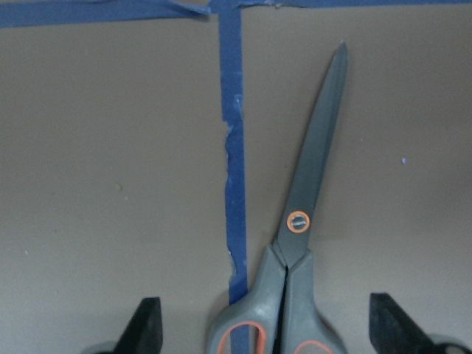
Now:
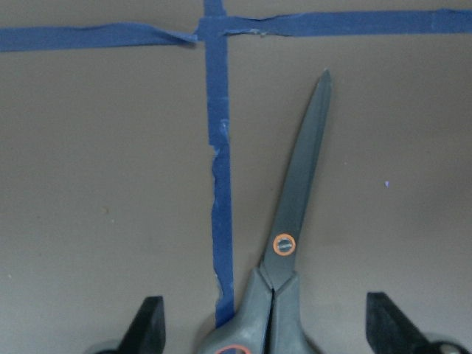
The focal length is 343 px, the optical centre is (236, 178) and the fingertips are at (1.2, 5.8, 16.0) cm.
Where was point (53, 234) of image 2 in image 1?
[67, 210]
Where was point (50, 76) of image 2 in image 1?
[63, 51]
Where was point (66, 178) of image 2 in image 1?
[79, 154]
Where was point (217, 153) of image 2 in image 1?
[231, 129]
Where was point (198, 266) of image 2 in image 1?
[211, 243]
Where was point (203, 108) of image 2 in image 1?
[217, 83]
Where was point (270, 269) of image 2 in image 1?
[283, 246]
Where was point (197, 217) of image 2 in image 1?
[210, 194]
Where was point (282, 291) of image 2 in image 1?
[295, 268]
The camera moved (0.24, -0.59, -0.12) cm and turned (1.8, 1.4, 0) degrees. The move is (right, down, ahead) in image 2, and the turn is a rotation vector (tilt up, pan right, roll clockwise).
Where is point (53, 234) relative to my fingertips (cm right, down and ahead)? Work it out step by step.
Match in image 1: (67, 210)
Lens distortion: small, but the point shifts too little to triangulate reliably
Estimated depth ≈ 16.7 cm
Right of the camera = (x - centre x) × depth / focal length = (53 - 236) × 16.7 / 343 = -8.9 cm
Down from the camera = (y - centre y) × depth / focal length = (234 - 178) × 16.7 / 343 = 2.7 cm
Offset = (right, down, depth) - fingertips = (-8.9, 2.7, 16.7) - (1.2, 5.8, 16.0) = (-10.1, -3.1, 0.7) cm
Between the fingers? no
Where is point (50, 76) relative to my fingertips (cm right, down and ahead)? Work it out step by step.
Match in image 1: (63, 51)
Lens distortion: small
Corrected for the turn = (63, 51) rotated by (-1.8, -1.4, 0) degrees = (54, 62)
Shift in y = 62 - 76 = -14 px
Pixels from centre = 62 - 178 = -116 px
Depth = (focal length × move down - pixels from centre × move ahead) / shift = (343 × (-0.59) - (-116) × (-0.12)) / (-14) = (-202.37 - 13.92) / (-14) = -216.29 / (-14) = 15.4 cm
Right of the camera = (x - centre x) × depth / focal length = (50 - 236) × 15.4 / 343 = -8.4 cm
Down from the camera = (y - centre y) × depth / focal length = (76 - 178) × 15.4 / 343 = -4.6 cm
Offset = (right, down, depth) - fingertips = (-8.4, -4.6, 15.4) - (1.2, 5.8, 16.0) = (-9.6, -10.4, -0.6) cm
Between the fingers? no
